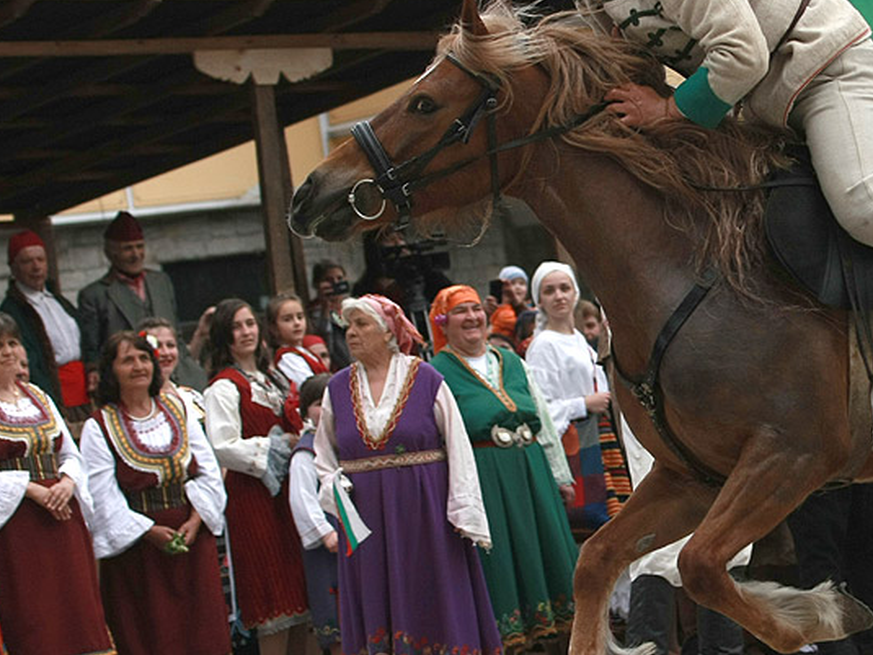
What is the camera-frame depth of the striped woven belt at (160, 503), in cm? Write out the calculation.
Edge pixels: (129, 507), (187, 496)
Actual size across the line of sight ≈ 32.5 cm
Size in the image = sqrt((187 - 129)^2 + (507 - 496)^2) = 59 px
Focal length ≈ 2150 px
Distance = focal length * actual size / size in the image = 2150 * 32.5 / 59 = 1184.3 cm
